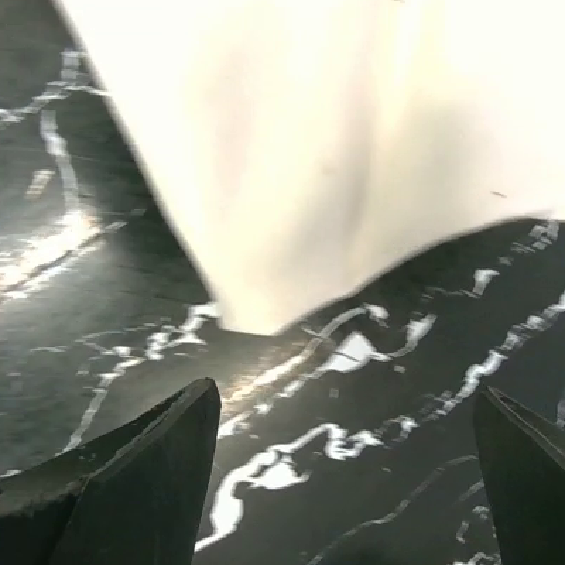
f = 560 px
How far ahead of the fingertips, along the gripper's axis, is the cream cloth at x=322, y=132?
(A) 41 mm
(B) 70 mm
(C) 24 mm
B
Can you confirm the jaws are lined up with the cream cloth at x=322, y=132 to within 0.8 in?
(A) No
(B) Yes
A
